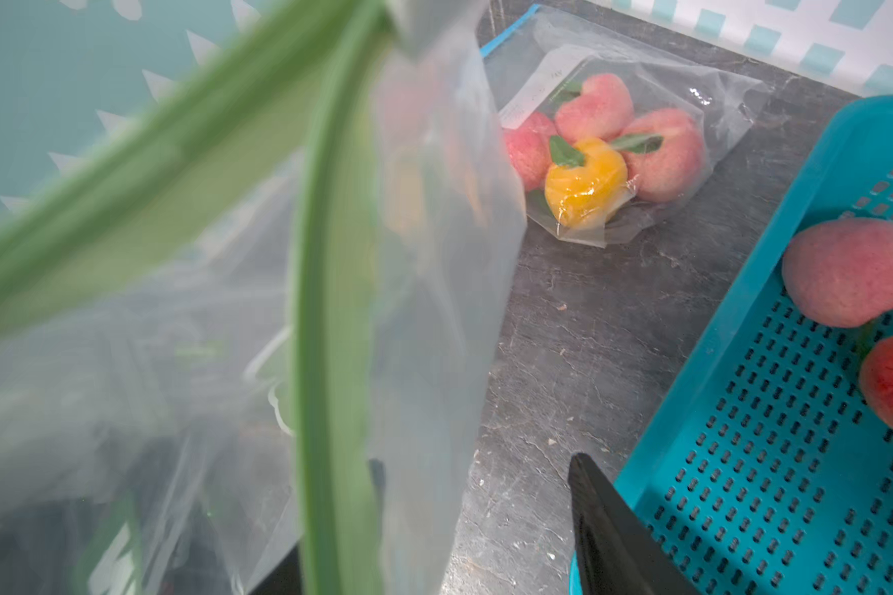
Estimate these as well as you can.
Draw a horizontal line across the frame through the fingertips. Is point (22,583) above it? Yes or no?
No
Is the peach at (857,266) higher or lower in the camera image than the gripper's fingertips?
Higher
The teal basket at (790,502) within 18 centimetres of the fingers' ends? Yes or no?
No
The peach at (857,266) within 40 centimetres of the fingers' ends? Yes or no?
Yes
